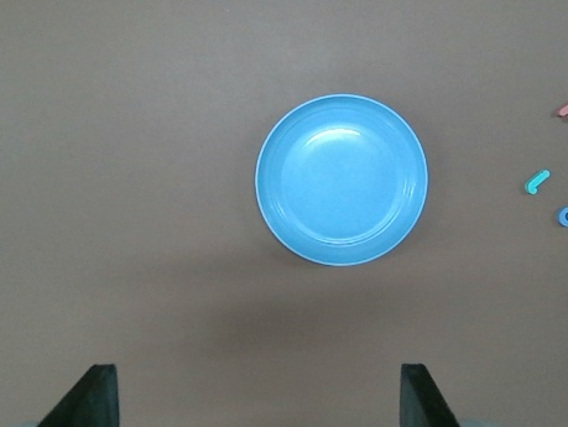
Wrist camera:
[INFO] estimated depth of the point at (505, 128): 0.562 m.
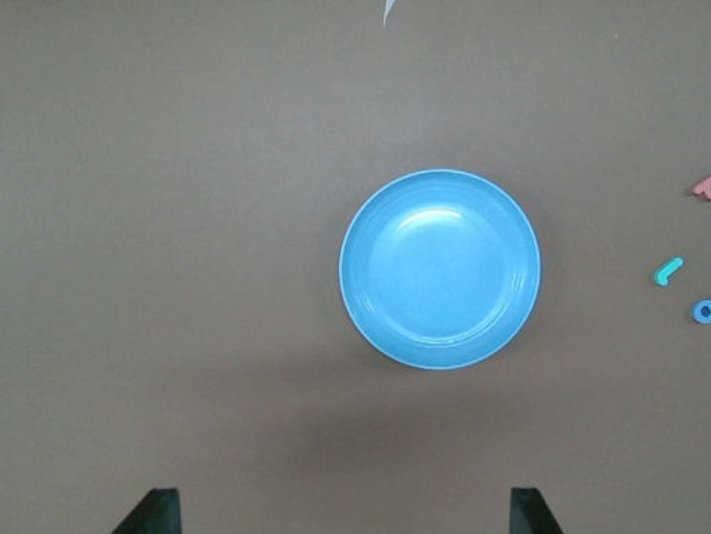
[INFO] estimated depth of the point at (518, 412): 0.576 m.
